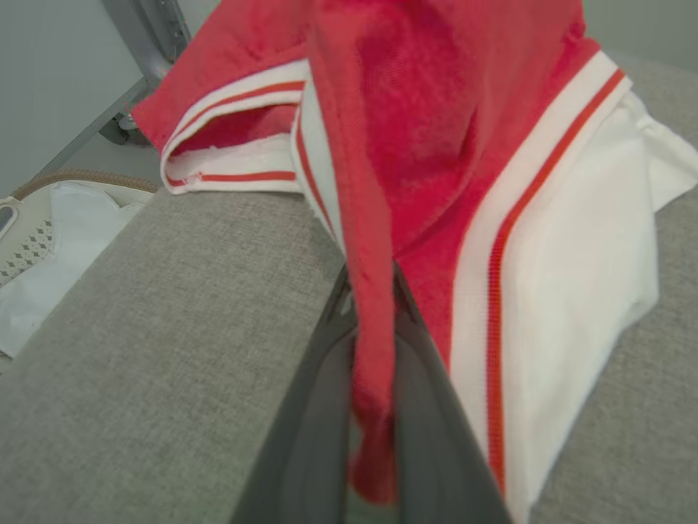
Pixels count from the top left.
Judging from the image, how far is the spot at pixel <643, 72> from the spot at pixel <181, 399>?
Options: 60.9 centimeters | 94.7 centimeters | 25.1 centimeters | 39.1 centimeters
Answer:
25.1 centimeters
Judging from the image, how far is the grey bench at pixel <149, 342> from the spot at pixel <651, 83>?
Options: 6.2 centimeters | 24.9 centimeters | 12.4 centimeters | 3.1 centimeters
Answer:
24.9 centimeters
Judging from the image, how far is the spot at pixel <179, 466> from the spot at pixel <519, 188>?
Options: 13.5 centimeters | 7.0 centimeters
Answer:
13.5 centimeters
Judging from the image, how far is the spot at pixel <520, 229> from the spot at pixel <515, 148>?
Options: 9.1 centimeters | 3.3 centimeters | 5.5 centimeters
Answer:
3.3 centimeters
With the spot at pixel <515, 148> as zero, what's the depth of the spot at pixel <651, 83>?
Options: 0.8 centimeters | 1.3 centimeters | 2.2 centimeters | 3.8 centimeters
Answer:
3.8 centimeters
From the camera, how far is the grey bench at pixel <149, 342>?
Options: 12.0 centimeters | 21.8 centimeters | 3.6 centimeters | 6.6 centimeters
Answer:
12.0 centimeters
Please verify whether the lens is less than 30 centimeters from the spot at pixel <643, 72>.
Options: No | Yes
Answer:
Yes
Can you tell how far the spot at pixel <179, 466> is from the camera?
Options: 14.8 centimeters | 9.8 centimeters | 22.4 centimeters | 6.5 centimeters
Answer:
9.8 centimeters
